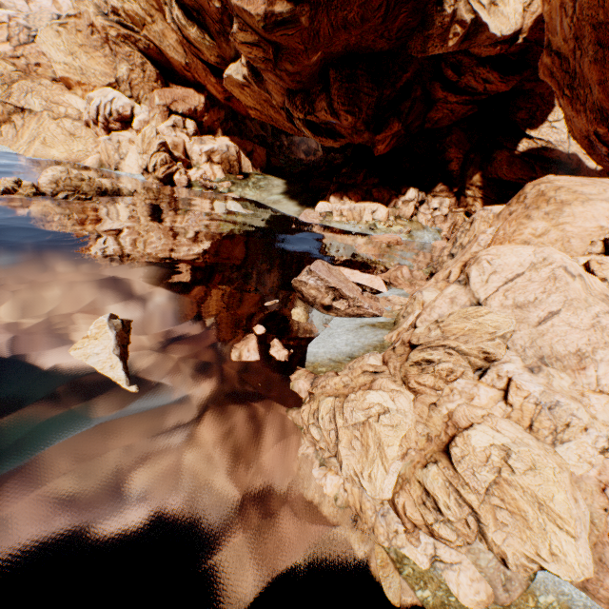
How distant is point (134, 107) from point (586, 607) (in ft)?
260

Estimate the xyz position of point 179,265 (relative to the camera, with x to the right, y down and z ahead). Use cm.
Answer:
(-783, -241, 1906)

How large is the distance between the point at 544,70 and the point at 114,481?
4333 centimetres

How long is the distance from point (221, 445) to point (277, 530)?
2.52 meters

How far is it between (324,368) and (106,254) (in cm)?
1576

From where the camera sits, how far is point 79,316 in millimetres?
12305

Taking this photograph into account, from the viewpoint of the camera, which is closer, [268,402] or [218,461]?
[218,461]

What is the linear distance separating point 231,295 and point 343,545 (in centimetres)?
1249

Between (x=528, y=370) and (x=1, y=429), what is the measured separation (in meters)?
12.9

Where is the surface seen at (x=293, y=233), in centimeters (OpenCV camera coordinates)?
(-120, -780, 3350)

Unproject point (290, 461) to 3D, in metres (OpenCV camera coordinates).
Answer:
(-0.36, 4.10, 7.97)

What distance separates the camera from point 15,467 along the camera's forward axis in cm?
668

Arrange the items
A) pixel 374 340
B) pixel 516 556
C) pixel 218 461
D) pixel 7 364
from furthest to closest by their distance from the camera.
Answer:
pixel 374 340, pixel 7 364, pixel 218 461, pixel 516 556

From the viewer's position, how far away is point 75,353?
10.2m

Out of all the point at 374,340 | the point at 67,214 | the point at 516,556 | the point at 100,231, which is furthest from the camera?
the point at 67,214

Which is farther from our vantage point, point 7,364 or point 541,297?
point 7,364

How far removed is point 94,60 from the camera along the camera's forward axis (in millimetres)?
60281

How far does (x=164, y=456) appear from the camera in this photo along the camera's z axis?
24.7 ft

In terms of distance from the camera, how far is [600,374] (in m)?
6.87

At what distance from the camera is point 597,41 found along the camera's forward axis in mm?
23750

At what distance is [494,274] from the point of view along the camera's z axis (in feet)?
28.2

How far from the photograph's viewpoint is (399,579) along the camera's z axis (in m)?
5.89

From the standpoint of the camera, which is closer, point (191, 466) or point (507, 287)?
point (191, 466)
